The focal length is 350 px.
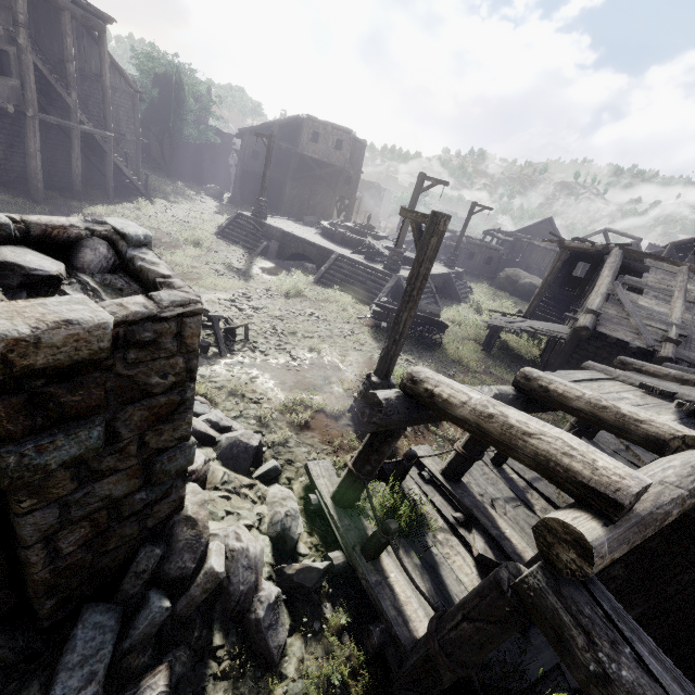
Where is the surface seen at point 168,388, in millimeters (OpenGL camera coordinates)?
(-1482, -338, -2883)

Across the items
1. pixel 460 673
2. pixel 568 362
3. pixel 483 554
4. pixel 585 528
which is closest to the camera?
pixel 585 528

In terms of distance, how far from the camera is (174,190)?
30234 mm

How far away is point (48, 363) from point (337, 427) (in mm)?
6183

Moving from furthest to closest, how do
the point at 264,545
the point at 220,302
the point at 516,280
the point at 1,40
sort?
the point at 516,280 > the point at 1,40 > the point at 220,302 > the point at 264,545

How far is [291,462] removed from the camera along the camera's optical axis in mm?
6484

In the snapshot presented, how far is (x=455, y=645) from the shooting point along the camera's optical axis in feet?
10.4

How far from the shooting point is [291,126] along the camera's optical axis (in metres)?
37.3

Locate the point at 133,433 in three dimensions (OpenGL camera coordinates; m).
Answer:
(-1.73, -0.70, -2.80)

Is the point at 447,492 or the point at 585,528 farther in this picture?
the point at 447,492

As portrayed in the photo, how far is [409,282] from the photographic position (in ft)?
22.6

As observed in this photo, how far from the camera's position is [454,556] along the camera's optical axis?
5359mm

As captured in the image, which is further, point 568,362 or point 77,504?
point 568,362

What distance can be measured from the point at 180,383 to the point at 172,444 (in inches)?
26.3

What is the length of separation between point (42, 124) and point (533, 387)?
2684cm

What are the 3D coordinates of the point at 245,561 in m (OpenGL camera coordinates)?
(-1.16, -2.45, -3.96)

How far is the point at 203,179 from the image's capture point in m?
42.4

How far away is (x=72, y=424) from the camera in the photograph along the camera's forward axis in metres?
2.36

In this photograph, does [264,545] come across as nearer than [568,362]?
Yes

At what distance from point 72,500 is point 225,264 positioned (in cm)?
1523

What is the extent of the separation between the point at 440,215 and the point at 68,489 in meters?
6.29

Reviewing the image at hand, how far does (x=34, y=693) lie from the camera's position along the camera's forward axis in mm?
2770

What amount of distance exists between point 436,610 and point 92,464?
362cm
